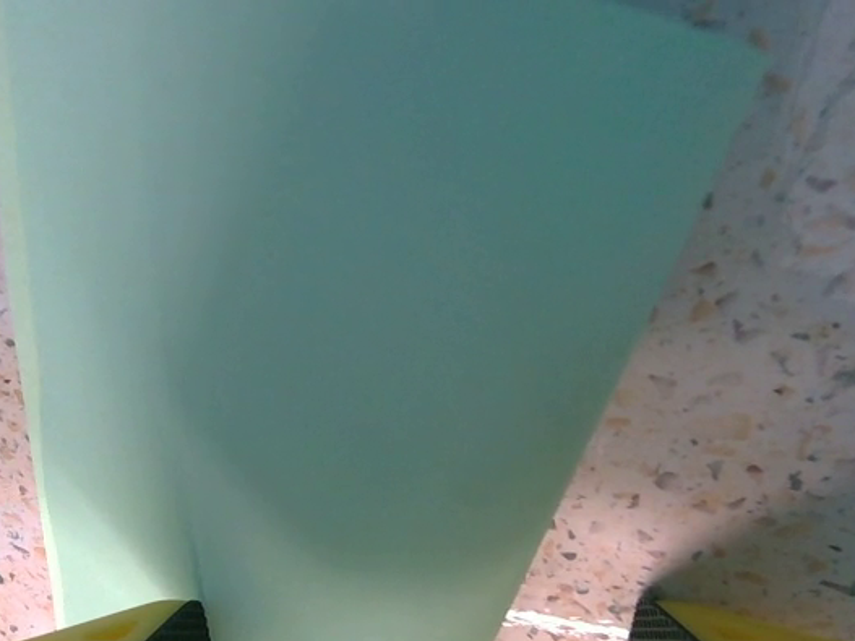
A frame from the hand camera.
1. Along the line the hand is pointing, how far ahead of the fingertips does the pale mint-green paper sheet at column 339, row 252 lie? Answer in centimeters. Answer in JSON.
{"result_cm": 0.7}
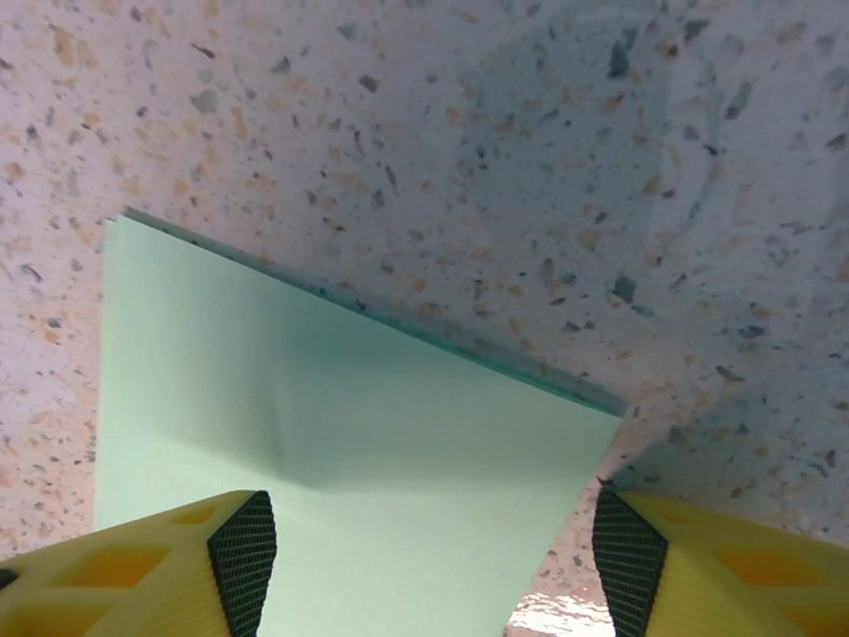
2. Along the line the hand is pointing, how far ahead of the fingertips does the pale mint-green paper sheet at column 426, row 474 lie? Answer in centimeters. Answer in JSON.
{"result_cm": 0.7}
